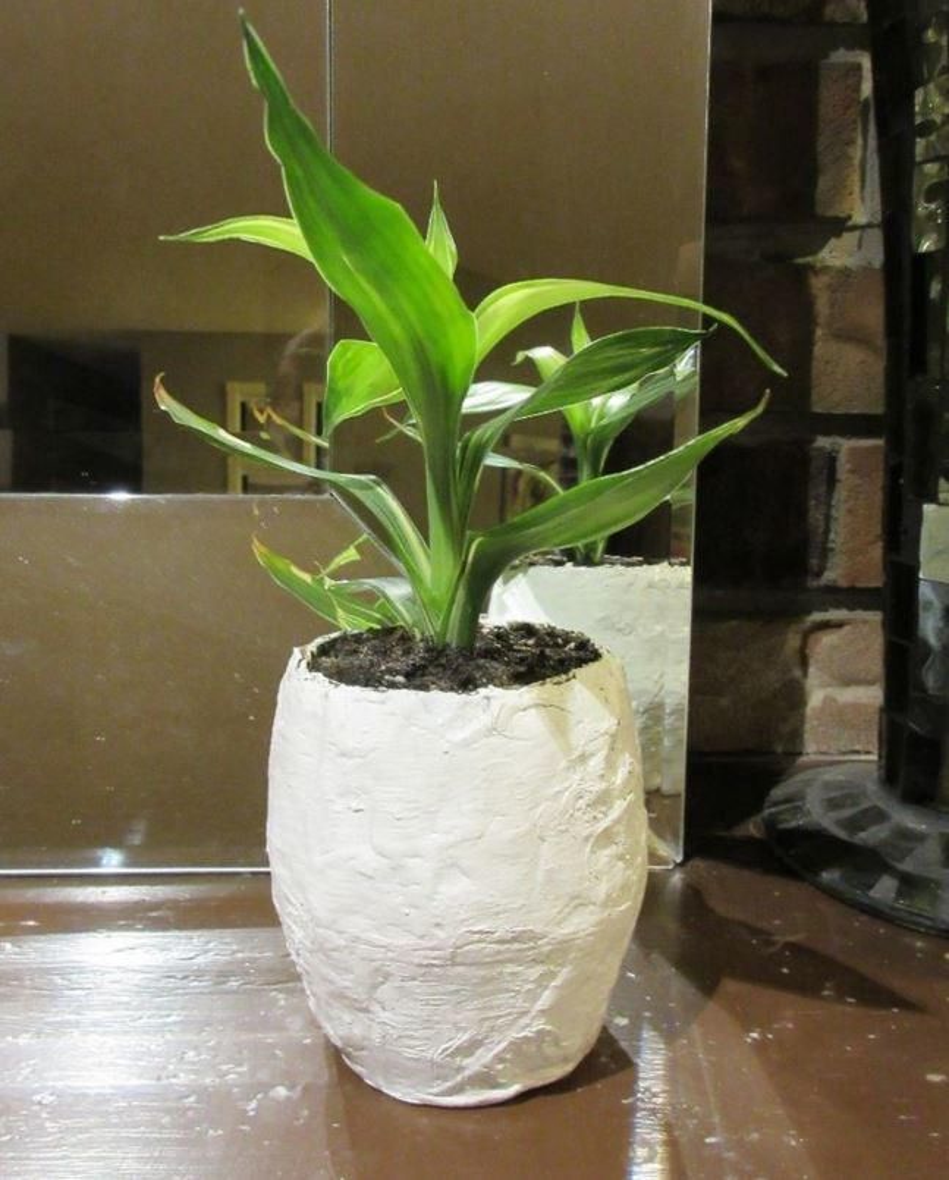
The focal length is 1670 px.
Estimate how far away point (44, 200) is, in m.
0.675
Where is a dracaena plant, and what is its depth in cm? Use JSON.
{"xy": [437, 391], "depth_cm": 48.3}
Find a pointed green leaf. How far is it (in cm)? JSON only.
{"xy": [373, 260], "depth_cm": 44.9}
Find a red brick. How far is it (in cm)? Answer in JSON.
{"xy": [761, 143], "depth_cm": 77.2}
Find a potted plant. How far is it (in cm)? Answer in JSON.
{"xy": [442, 705], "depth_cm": 48.5}
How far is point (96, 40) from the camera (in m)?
0.669
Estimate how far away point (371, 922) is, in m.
0.495
